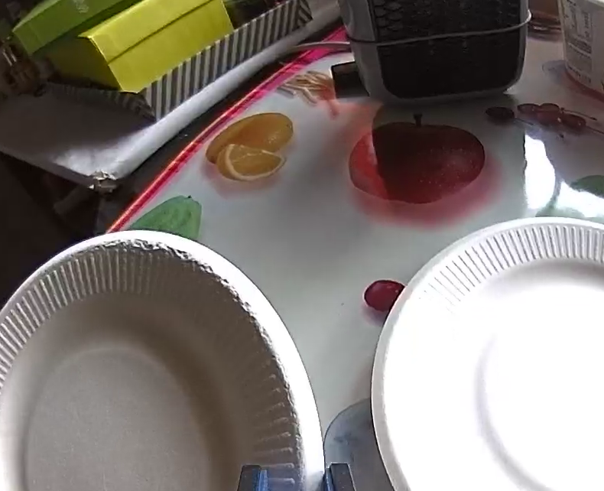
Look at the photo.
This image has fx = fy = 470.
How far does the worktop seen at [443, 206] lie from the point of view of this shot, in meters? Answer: Around 0.249 m
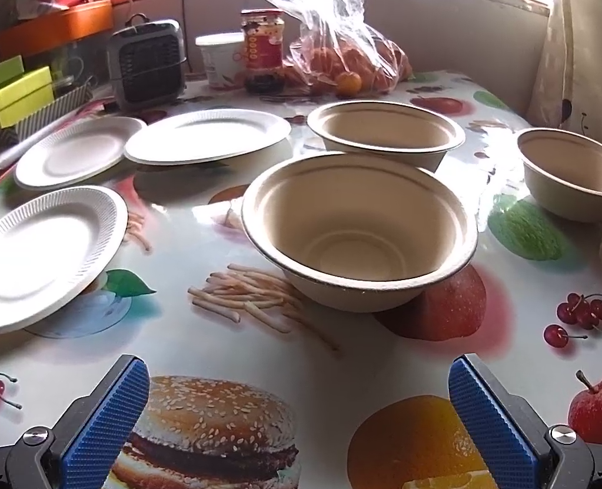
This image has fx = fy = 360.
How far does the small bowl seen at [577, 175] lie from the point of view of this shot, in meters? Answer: Around 0.283 m
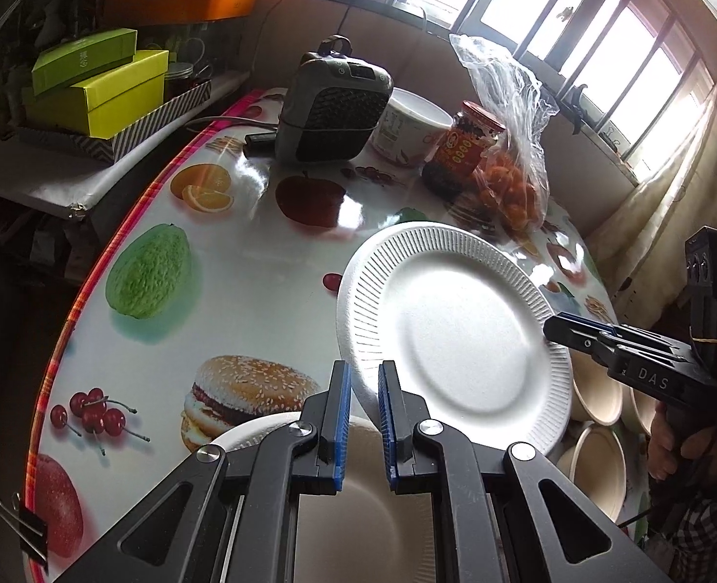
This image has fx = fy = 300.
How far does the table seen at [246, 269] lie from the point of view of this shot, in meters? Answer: Around 0.229 m
